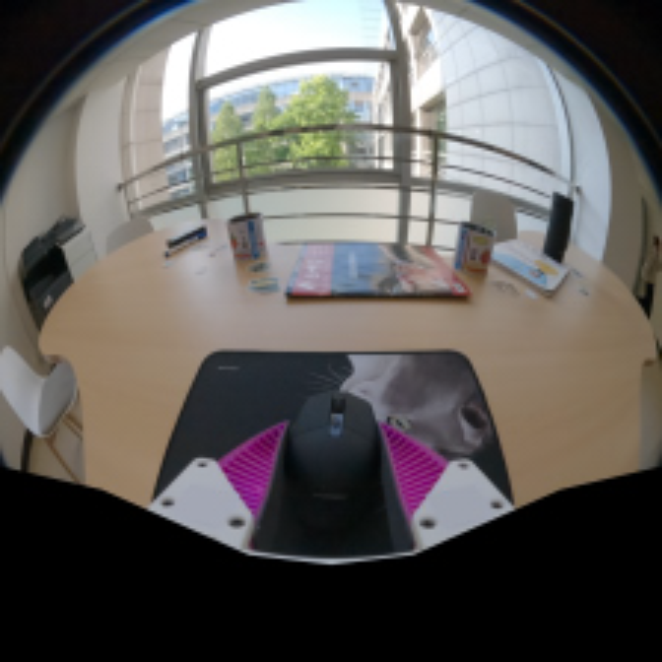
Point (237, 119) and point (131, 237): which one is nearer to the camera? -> Point (131, 237)
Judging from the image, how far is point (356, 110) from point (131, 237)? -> 1.58 m
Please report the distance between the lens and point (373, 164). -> 1.47 m
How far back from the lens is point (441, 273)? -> 0.41 m
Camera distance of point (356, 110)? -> 1.21 m
